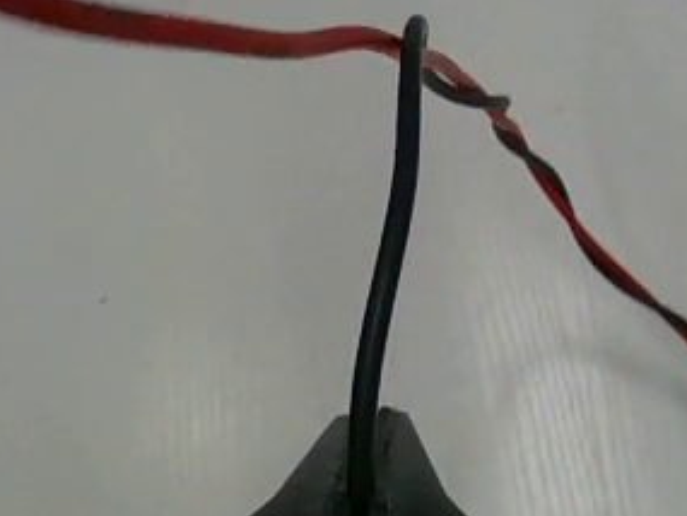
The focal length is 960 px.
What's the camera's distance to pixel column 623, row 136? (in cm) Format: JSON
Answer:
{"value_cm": 35.7}
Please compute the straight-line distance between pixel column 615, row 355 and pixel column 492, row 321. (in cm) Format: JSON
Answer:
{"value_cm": 4.5}
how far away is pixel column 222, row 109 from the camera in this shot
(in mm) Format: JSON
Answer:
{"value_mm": 399}
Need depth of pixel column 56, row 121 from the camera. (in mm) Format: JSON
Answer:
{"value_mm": 414}
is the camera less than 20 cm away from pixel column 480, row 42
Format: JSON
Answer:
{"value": false}
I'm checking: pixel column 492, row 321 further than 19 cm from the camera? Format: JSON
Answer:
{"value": true}
